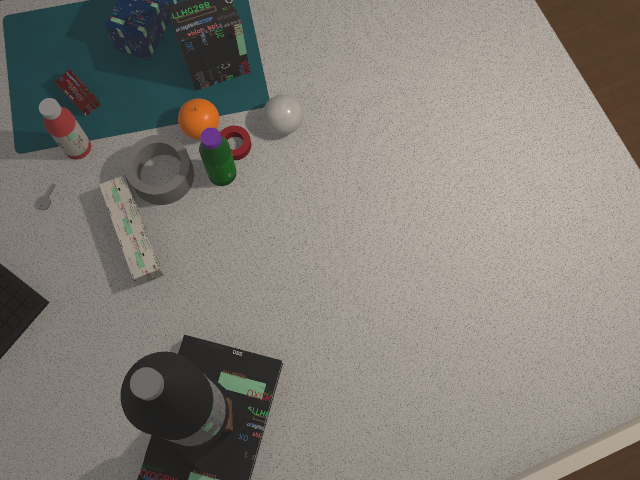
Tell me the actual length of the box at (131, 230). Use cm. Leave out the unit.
18
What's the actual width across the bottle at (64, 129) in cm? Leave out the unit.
4
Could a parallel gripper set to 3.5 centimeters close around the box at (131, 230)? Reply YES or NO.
NO
